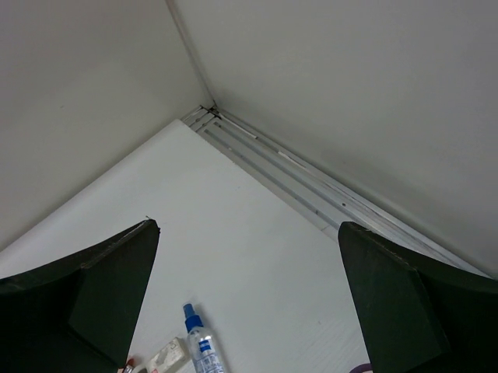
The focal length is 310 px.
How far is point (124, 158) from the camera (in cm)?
71.4
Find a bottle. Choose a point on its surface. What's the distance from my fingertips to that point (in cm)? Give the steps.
Where the fingertips would meet: pixel (246, 228), depth ≈ 14.9 cm
Bottle: pixel (201, 343), depth ≈ 39.6 cm
Forward = object depth - fingertip depth = 39.6 - 14.9 = 24.7 cm
Right of the fingertips ≈ -5.9 cm
Down from the fingertips ≈ 18.6 cm
Distance = √(forward² + right² + down²) = √(24.7² + (-5.9)² + 18.6²) = 31.5 cm
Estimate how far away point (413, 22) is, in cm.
28.4
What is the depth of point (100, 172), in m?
0.702
